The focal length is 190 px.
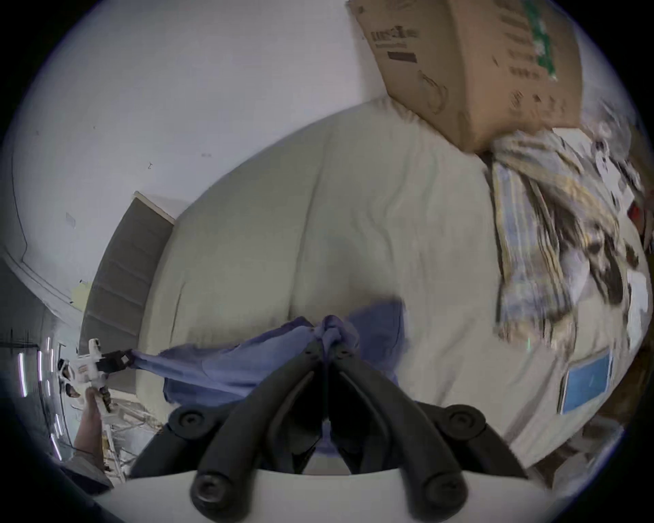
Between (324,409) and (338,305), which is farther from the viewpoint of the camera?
(338,305)

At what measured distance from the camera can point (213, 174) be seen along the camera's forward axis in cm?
89.8

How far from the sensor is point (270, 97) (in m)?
0.622

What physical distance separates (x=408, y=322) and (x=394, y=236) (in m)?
0.143

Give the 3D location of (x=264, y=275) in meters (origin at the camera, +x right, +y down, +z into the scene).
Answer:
(-0.131, 0.030, 0.394)

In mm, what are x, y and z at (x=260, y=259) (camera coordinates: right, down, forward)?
(-150, -4, 423)

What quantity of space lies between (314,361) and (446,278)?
23.8cm

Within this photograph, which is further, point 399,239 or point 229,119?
point 229,119

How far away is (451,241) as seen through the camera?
0.259 meters

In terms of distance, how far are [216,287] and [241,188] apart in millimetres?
423

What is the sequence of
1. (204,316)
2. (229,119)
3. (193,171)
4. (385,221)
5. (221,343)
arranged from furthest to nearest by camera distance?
1. (193,171)
2. (229,119)
3. (204,316)
4. (221,343)
5. (385,221)

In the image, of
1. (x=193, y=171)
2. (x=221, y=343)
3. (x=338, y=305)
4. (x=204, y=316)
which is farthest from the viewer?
(x=193, y=171)

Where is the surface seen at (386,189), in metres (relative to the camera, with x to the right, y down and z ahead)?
(0.119, -0.146, 0.361)

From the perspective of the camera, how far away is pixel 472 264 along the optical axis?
0.754 feet

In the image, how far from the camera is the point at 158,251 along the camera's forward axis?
2.990 feet

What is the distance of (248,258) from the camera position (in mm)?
446

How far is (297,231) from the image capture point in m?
0.412

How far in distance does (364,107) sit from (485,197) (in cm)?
65.9

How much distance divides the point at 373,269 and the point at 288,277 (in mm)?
161

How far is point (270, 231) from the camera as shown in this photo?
1.496 ft

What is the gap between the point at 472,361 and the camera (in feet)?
0.577

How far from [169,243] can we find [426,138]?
1.318 m
